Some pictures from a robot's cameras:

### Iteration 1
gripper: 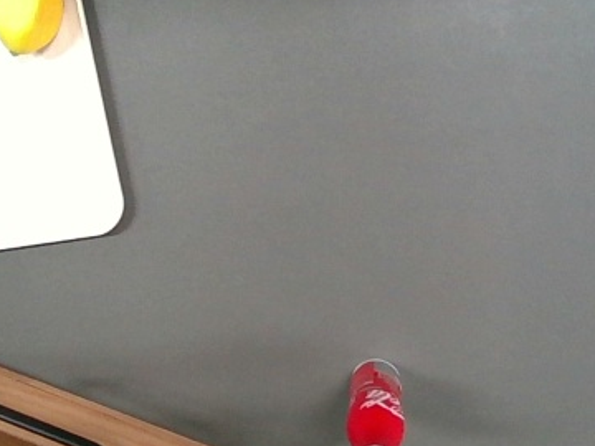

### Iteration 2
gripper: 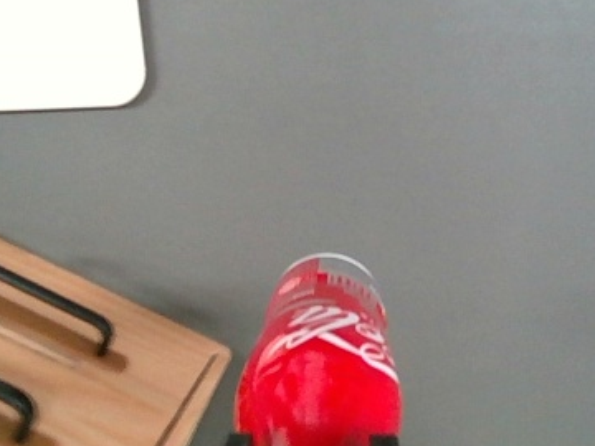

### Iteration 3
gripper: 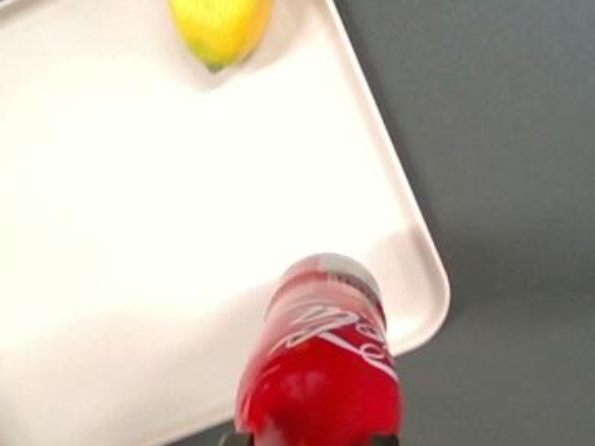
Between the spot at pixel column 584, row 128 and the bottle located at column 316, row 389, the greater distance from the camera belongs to the spot at pixel column 584, row 128.
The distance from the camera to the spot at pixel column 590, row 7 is 33.3 cm.
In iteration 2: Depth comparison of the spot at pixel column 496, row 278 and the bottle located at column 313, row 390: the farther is the spot at pixel column 496, row 278.
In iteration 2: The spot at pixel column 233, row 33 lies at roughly 61.5 cm from the camera.
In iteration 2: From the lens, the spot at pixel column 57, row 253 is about 67.7 cm away.
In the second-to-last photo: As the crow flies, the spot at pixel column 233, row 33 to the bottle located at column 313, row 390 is 50.9 cm.
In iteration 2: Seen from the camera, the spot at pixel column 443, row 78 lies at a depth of 60.3 cm.
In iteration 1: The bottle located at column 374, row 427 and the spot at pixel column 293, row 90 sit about 32.7 cm from each other.
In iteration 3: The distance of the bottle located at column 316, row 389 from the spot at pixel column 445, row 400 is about 23.9 cm.
